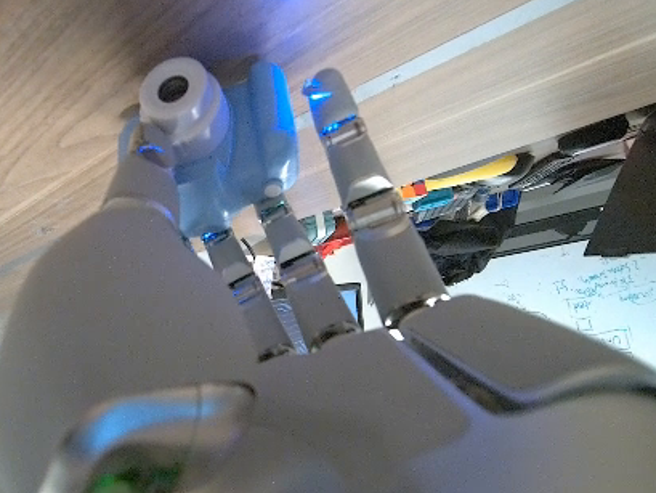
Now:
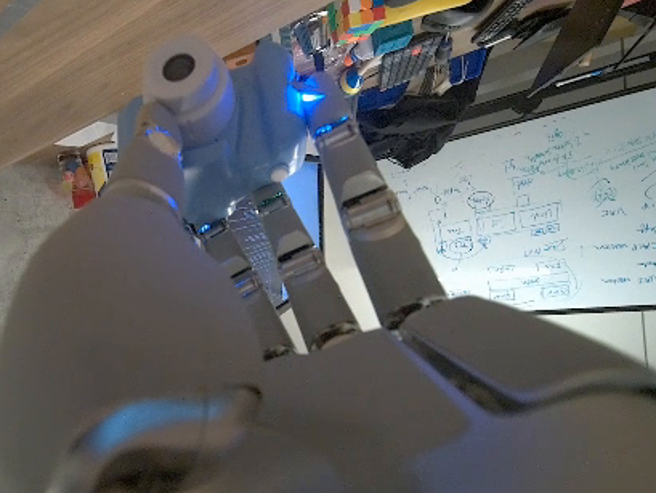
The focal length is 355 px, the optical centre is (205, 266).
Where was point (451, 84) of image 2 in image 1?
[487, 211]
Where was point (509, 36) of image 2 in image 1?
[548, 182]
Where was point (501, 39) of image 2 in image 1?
[540, 185]
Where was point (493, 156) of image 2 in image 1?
[541, 276]
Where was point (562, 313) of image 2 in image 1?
out of view
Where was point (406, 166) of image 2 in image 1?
[447, 284]
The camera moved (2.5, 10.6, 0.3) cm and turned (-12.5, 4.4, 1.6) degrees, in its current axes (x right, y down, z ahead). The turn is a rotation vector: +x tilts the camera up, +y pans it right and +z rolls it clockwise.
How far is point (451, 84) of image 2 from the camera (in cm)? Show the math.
In image 1: (487, 211)
Lens distortion: small, but non-square pixels can throw off triangulation
Estimated depth: about 122.1 cm
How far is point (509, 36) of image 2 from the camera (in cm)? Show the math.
In image 1: (548, 182)
Lens distortion: small, but non-square pixels can throw off triangulation
Estimated depth: about 79.7 cm
